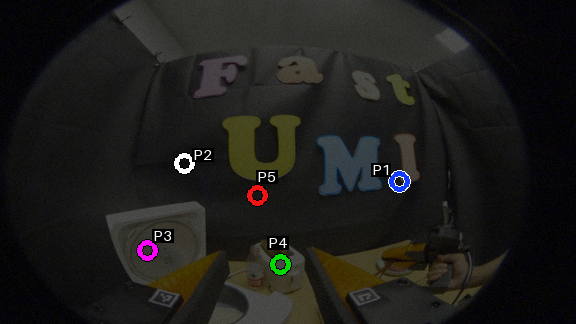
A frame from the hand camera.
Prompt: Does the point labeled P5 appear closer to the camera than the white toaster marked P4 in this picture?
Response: no

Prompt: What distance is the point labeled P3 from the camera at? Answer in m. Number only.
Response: 0.244

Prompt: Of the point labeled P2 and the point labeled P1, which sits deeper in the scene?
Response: point labeled P1

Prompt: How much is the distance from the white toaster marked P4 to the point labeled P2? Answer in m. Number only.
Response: 0.671

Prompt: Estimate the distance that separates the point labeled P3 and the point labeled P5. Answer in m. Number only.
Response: 0.573

